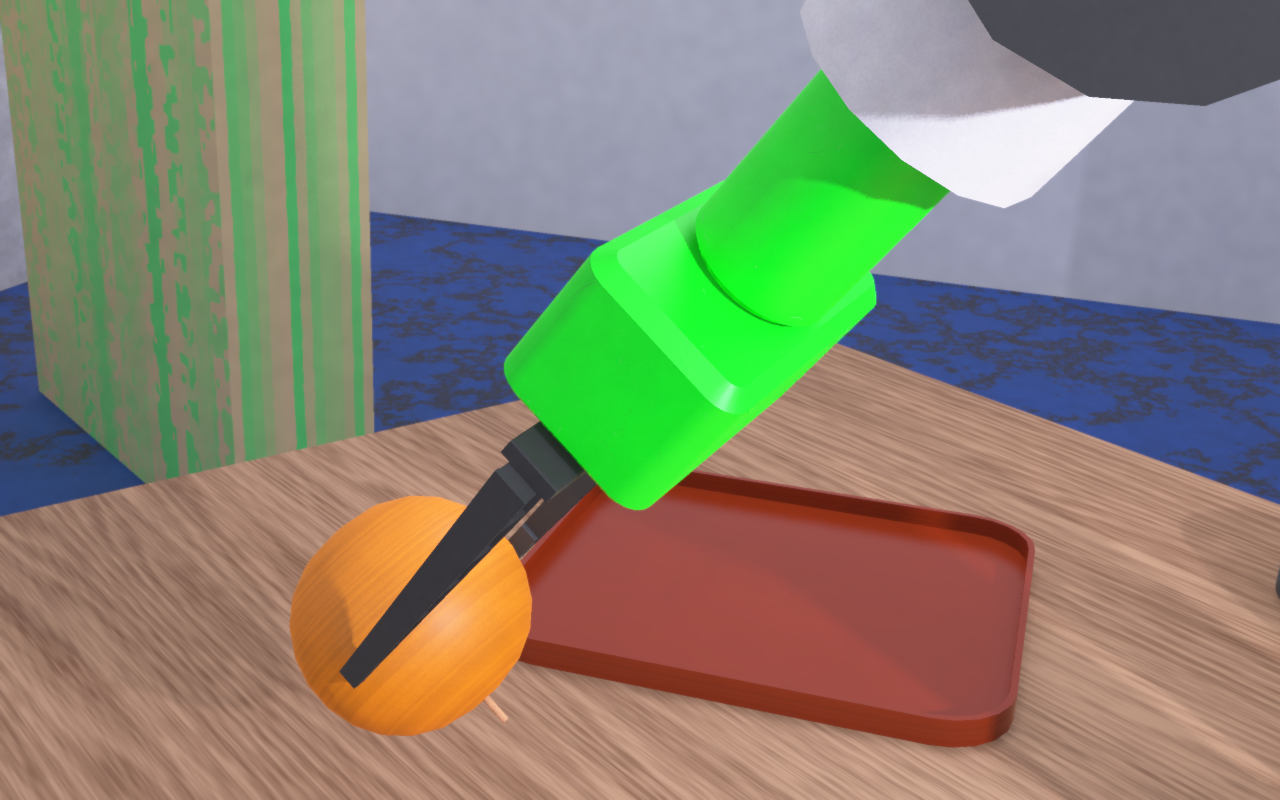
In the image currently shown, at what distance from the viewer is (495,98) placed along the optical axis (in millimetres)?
3974

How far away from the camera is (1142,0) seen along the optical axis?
254 mm

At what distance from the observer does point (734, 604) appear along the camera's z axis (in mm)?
681

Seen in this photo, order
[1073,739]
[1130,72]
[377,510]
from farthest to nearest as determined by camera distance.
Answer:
[1073,739] > [377,510] > [1130,72]

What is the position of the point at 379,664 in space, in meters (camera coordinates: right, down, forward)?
(-0.081, 0.082, 0.452)

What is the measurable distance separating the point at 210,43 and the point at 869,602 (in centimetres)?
142.0

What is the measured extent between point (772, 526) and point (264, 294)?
4.465 feet

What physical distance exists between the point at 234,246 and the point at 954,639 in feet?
4.84

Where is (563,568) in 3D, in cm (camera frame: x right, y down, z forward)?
(-3.7, 8.2, 70.8)

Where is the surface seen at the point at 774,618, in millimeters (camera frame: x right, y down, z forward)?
(62, 101, 670)

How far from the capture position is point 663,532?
751 millimetres

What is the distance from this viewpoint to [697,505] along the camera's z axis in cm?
78.5

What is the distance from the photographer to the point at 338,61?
194.4 centimetres

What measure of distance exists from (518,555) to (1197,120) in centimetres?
329.4

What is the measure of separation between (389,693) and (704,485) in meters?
0.37

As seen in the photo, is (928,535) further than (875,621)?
Yes

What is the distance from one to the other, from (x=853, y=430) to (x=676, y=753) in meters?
0.38

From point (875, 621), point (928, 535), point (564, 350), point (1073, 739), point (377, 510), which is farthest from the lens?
point (928, 535)

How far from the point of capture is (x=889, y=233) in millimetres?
339

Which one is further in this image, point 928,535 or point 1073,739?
point 928,535

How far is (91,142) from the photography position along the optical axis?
223.6cm

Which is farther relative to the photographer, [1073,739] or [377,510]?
[1073,739]

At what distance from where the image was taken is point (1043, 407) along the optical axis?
2874 mm
